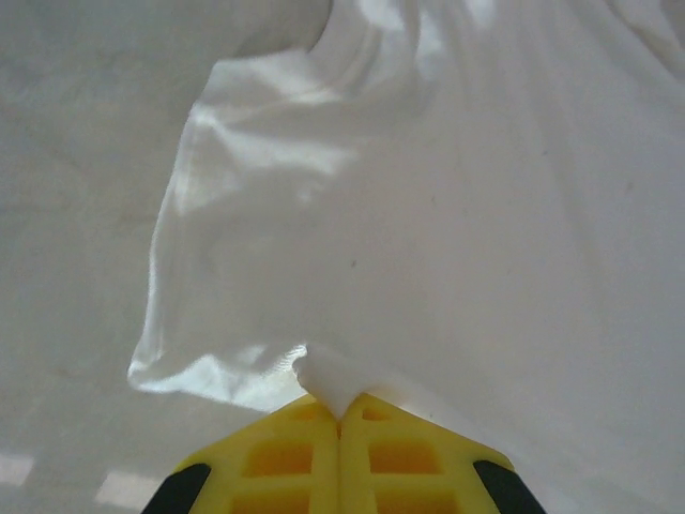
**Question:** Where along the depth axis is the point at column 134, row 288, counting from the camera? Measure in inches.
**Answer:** 8.3 in

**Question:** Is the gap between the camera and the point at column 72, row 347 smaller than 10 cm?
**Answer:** No

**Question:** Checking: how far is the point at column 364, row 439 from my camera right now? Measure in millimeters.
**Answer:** 70 mm

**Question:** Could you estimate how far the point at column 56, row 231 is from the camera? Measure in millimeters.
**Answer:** 197 mm

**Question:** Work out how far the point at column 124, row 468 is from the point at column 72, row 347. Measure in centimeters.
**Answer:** 6.8 cm

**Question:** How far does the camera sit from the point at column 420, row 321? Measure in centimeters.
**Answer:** 27.0 cm

